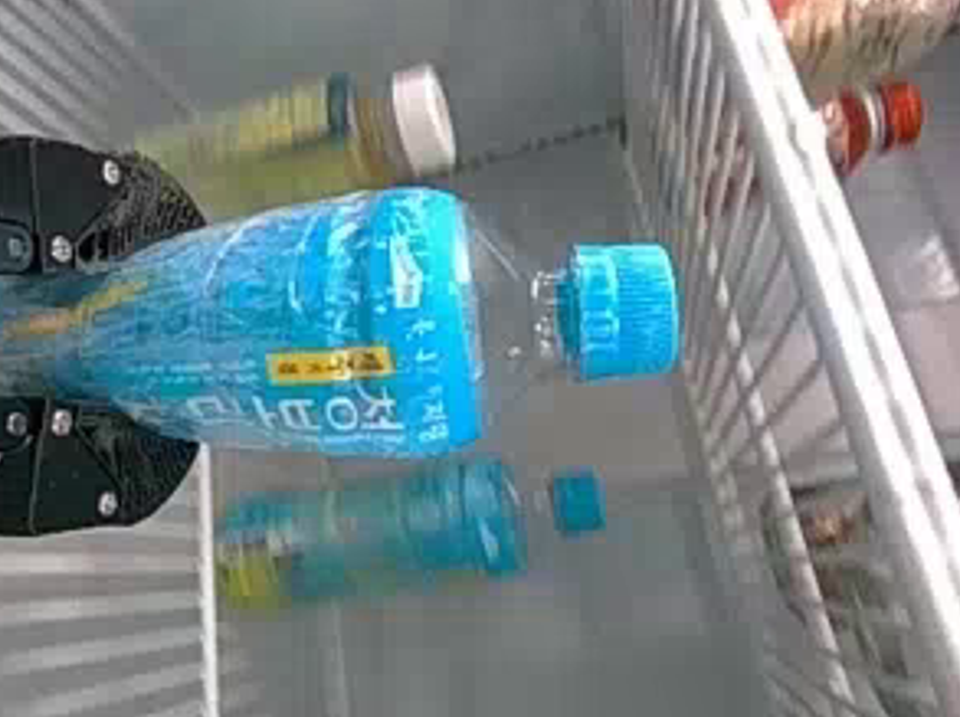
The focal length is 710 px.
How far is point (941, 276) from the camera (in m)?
0.49
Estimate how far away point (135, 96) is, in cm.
41.1
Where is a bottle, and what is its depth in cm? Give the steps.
Position in the image: (371, 538)
Opposite edges: (216, 555), (600, 504)
Size in pixels = √((600 − 216)² + (555 − 504)²) = 387 px
Physical size ≈ 20.0 cm
Depth = focal length × physical size ÷ size in pixels = 710 × 20.0 ÷ 387 = 36.7 cm
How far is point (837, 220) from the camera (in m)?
0.17
